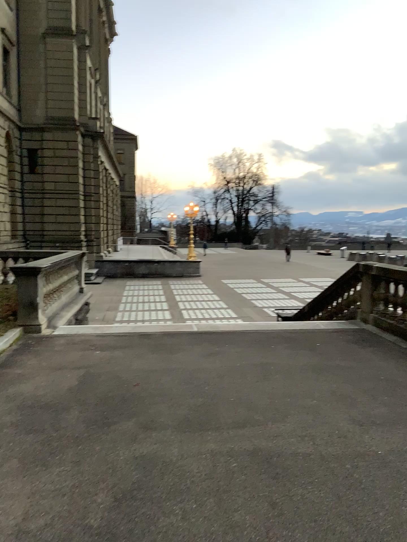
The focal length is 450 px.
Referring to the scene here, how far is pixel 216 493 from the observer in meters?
2.80

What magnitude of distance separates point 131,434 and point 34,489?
926 millimetres

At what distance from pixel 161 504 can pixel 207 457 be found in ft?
2.06

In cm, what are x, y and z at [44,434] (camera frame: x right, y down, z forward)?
(-125, 134, 356)

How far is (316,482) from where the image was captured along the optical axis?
2.93 metres

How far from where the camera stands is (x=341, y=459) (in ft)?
10.6

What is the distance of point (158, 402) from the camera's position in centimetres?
426

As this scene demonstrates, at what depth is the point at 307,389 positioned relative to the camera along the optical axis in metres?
4.64

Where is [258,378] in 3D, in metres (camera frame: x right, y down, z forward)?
(0.62, 1.26, 4.95)

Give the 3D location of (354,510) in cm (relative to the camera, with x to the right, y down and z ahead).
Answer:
(89, 145, 266)

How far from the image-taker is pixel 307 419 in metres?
3.92

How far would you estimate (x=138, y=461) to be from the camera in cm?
316

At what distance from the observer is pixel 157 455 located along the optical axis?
326 cm

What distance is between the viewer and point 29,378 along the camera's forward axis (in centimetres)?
480
